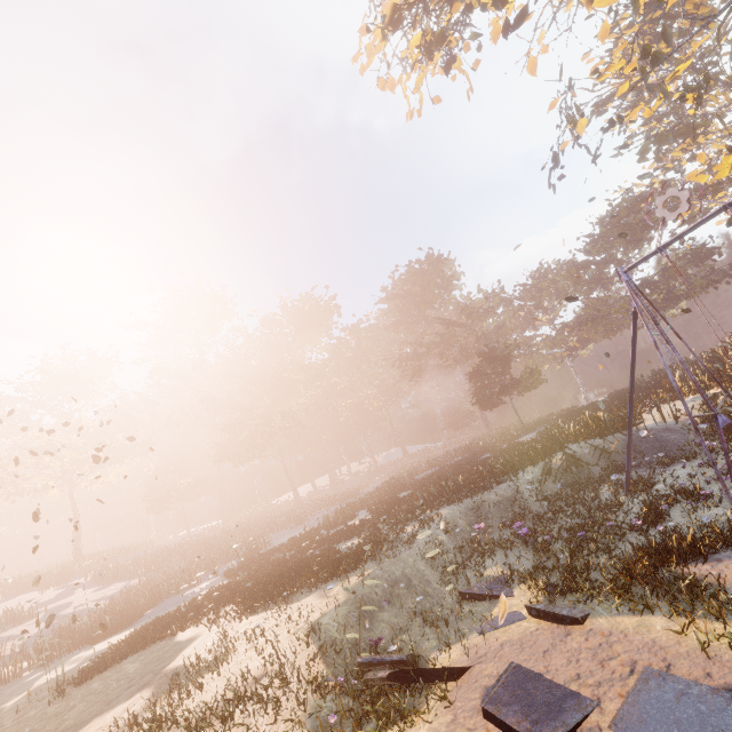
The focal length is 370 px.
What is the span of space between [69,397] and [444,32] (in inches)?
2070

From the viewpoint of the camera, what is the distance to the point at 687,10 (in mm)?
29344

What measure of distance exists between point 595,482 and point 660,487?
9.55ft

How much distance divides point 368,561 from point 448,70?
2221cm

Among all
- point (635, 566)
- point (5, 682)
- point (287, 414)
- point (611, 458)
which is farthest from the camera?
point (287, 414)

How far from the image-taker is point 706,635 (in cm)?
495

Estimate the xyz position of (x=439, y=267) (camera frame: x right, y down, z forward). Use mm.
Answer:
(10254, -13752, 50875)

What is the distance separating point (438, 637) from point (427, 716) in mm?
1639

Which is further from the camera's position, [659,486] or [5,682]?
[5,682]

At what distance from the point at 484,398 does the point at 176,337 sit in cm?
4937

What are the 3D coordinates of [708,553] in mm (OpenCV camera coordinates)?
(6318, 3449, 6750)

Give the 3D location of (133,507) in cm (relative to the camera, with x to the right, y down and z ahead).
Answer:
(-4285, 2600, 6738)

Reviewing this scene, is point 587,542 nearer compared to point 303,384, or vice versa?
point 587,542

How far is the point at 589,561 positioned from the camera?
333 inches

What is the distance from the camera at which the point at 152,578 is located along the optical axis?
1200 inches

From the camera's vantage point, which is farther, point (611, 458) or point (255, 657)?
point (611, 458)

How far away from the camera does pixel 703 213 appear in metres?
34.8

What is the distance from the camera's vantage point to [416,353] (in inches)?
1813

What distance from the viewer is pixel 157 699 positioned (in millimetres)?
9305

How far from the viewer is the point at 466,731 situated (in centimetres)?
529

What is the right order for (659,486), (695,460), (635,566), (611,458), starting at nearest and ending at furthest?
1. (635,566)
2. (659,486)
3. (695,460)
4. (611,458)

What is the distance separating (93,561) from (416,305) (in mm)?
49553

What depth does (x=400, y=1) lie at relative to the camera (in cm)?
1664
